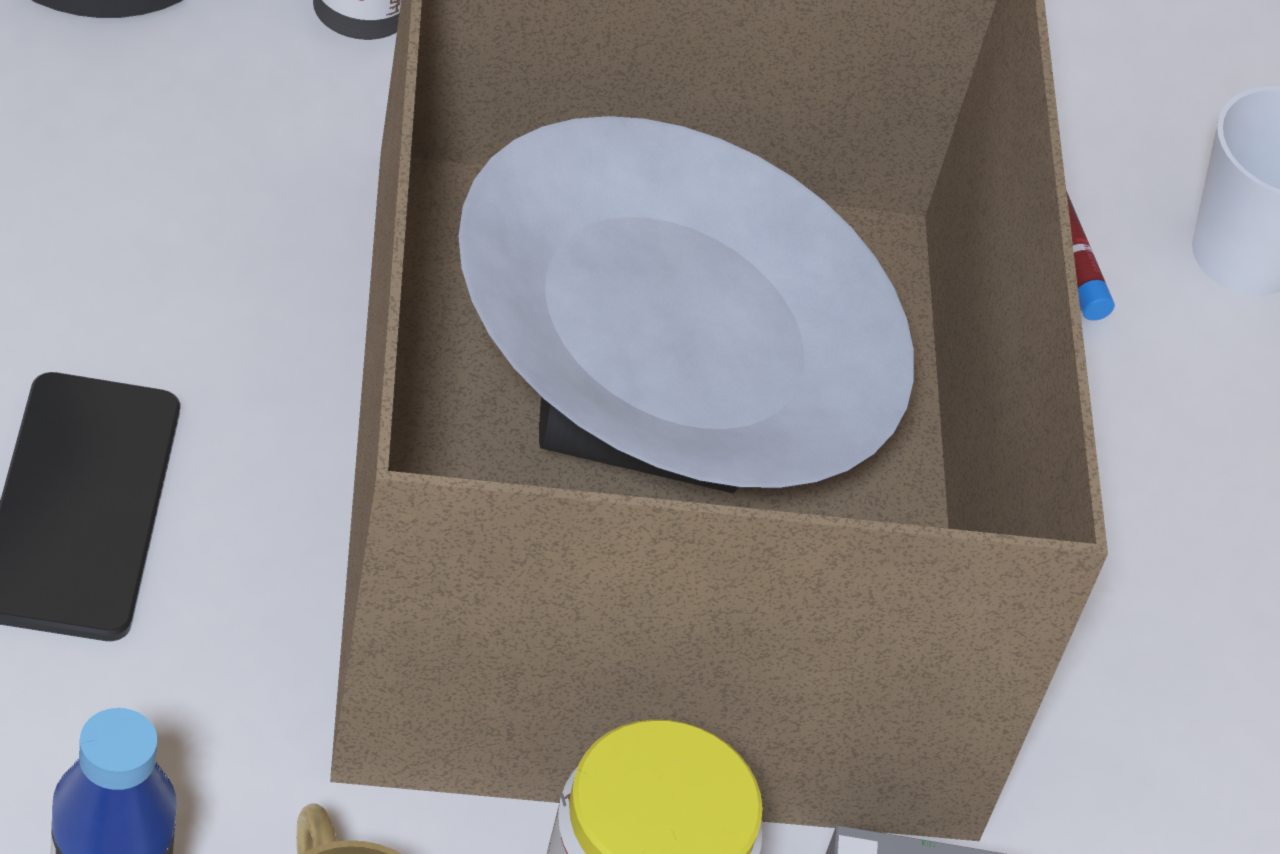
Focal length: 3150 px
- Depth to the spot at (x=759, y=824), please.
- Looks like 128 centimeters.
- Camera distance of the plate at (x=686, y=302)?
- The depth is 151 centimeters.
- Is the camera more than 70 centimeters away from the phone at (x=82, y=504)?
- Yes.
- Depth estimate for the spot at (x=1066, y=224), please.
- About 141 centimeters.
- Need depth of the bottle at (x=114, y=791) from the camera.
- It's about 124 centimeters away.
